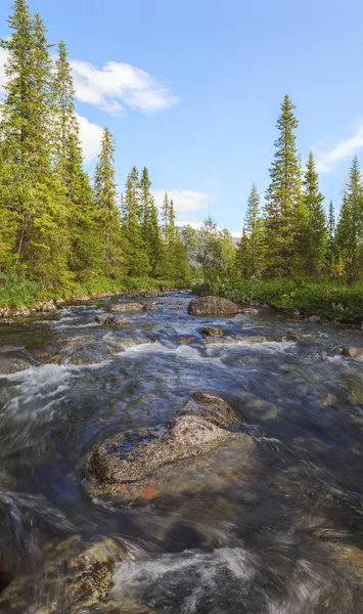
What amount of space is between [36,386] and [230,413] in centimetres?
443

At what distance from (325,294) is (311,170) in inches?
1356

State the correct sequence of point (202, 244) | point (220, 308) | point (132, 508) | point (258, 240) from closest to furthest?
point (132, 508) → point (220, 308) → point (258, 240) → point (202, 244)

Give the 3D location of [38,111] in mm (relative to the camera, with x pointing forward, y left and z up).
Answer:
(20078, 9231, 12626)

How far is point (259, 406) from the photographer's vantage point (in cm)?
643

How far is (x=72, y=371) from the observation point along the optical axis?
8039 mm

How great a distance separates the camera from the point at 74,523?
3164mm

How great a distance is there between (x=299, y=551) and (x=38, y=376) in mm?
6647

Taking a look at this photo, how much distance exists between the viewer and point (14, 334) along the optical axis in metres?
11.7

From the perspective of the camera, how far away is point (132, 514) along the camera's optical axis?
338cm

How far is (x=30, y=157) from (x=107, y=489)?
21525mm

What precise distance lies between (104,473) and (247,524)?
1.81 m

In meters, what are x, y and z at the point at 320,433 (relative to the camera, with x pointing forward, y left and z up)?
(5.48, -2.45, -2.22)

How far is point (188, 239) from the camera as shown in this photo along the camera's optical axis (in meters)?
72.6

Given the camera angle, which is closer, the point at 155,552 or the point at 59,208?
the point at 155,552

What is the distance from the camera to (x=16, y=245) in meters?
20.3

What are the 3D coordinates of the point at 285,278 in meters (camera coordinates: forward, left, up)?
(24.88, -8.33, 2.25)

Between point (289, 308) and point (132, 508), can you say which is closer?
point (132, 508)

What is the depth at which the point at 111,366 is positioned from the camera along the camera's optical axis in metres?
8.53

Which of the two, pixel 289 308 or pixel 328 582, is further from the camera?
pixel 289 308

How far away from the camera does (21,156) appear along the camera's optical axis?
63.0 feet

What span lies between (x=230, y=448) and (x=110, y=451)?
1703mm

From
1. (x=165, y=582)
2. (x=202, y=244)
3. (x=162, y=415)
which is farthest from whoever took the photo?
(x=202, y=244)
